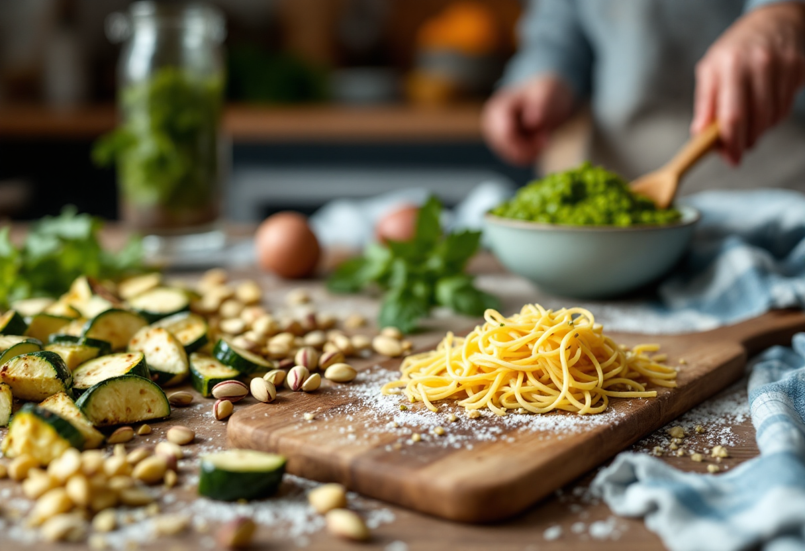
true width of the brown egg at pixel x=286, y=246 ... 0.05 metres
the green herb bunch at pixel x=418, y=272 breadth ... 0.10 metres
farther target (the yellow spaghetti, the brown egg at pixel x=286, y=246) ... the brown egg
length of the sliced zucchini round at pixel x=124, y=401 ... 0.05 metres
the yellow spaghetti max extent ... 0.16 metres
